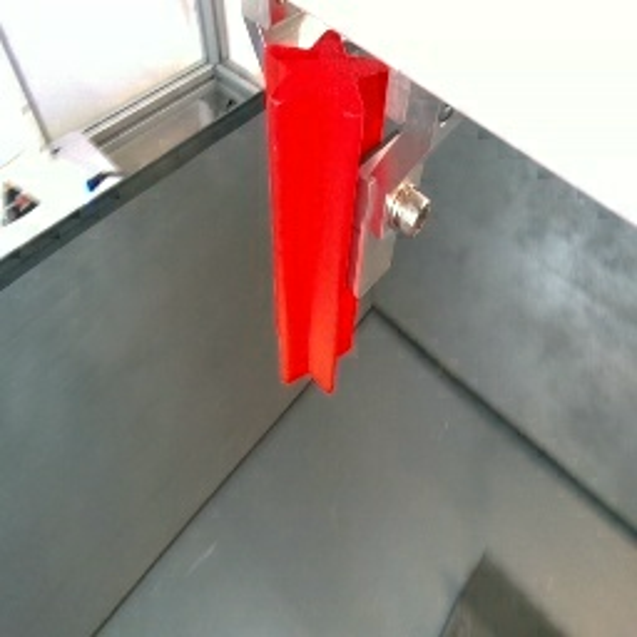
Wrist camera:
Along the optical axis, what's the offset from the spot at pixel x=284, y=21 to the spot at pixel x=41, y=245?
approx. 19.9 centimeters
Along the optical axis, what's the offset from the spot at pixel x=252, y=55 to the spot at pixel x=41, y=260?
approx. -50.6 centimeters
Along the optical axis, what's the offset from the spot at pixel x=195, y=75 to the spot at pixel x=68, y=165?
approx. -32.6 centimeters
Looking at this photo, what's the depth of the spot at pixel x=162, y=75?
approx. 84.9 centimeters
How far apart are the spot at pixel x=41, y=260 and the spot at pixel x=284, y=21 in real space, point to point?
approx. 27.3 centimeters
